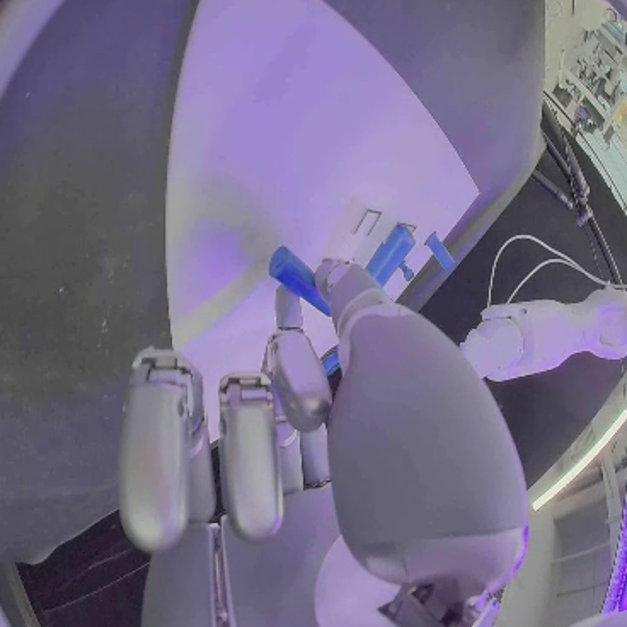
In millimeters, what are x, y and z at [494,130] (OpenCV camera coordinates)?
(200, -179, 186)

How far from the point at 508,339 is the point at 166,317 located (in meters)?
0.458

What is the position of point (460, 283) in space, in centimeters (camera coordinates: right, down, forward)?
(47.2, -8.9, 65.1)

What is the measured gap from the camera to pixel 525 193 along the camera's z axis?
19.47 inches

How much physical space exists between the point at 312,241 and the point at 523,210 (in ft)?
2.495

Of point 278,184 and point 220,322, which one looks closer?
point 278,184

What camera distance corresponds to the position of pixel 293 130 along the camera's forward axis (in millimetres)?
94

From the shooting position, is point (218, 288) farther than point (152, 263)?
Yes

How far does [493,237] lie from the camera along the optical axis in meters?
0.574

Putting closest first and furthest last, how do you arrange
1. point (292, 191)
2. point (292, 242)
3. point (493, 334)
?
1. point (292, 191)
2. point (292, 242)
3. point (493, 334)

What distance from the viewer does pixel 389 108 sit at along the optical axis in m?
0.110

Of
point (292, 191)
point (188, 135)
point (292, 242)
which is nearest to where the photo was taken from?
point (188, 135)

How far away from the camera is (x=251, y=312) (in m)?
0.171

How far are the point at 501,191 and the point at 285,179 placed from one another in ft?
1.718

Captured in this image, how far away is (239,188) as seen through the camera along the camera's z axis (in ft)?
0.324

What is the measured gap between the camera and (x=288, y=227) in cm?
13.6

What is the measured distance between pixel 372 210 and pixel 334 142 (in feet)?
0.180

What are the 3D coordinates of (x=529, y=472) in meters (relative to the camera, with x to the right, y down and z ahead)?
(0.912, 0.519, 0.600)

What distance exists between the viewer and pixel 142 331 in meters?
0.115

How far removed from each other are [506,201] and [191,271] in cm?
76.3

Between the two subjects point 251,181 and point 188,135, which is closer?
point 188,135

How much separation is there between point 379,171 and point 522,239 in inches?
27.76

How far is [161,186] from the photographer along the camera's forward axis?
0.078 meters
